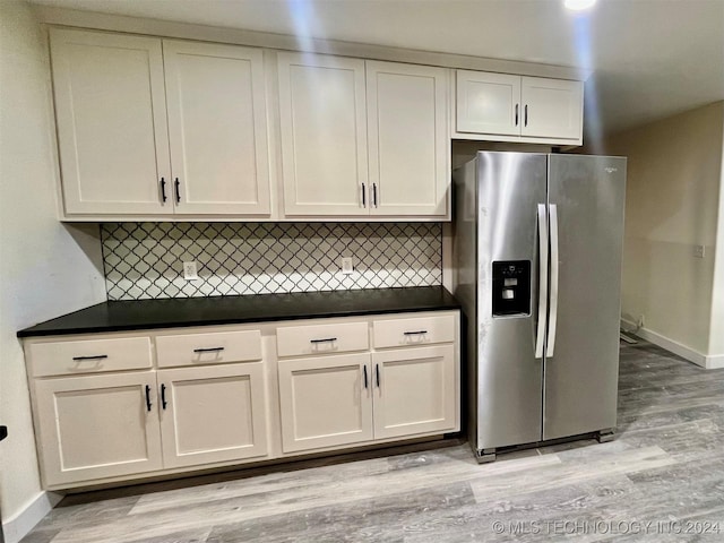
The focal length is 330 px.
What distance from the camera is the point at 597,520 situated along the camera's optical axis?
4.99ft

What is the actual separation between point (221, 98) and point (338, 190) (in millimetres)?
789

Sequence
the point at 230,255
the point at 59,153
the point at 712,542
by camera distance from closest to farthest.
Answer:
the point at 712,542 < the point at 59,153 < the point at 230,255

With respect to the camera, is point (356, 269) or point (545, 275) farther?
point (356, 269)

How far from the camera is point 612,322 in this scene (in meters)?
1.97

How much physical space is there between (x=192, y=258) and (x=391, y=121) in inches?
59.7

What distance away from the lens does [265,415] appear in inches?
70.3

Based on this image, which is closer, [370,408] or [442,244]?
[370,408]

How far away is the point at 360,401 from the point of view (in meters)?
1.88

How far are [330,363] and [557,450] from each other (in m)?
1.49

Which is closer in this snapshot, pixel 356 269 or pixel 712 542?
pixel 712 542

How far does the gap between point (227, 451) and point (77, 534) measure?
678 mm

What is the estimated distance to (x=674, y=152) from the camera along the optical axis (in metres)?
3.15

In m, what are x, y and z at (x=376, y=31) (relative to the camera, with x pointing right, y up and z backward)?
(0.07, 1.26, -1.74)

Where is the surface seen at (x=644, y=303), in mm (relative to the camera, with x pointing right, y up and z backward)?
(3079, -352, -3627)

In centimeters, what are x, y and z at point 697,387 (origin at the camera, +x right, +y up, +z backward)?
(270, -93, -268)

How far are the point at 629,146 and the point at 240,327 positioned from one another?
445 centimetres

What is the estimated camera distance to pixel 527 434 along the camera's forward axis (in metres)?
1.94

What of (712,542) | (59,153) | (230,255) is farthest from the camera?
(230,255)

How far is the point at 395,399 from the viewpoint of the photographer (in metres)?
1.93

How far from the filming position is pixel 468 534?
147 cm

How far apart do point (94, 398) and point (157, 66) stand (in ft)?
5.57

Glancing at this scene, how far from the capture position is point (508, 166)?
174 centimetres
